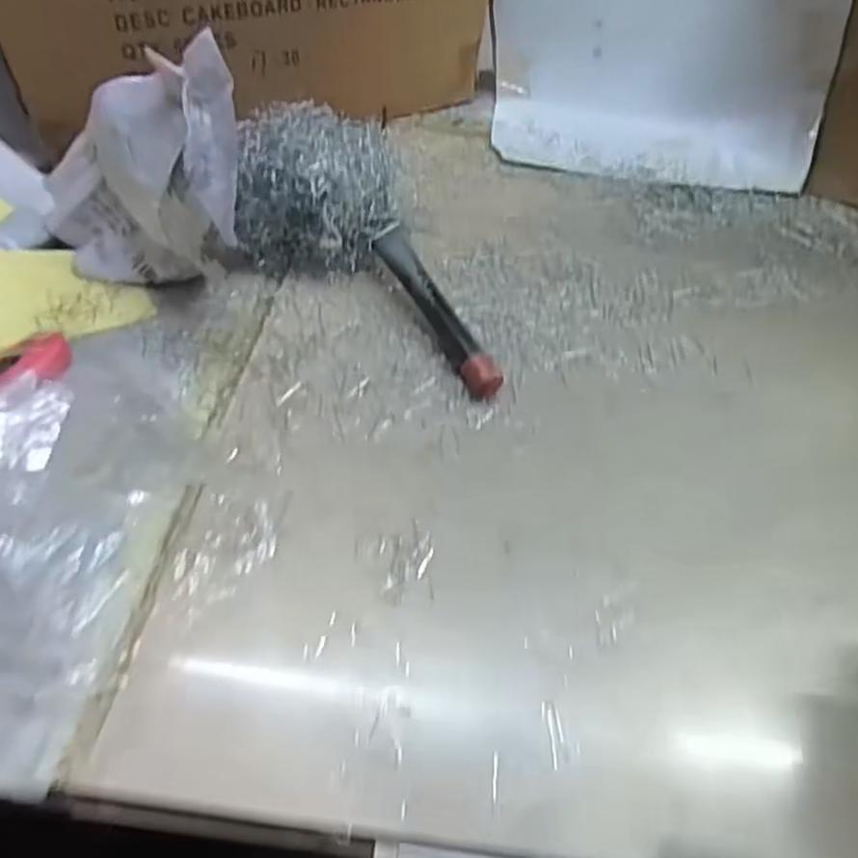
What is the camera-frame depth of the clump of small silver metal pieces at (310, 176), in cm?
63.6
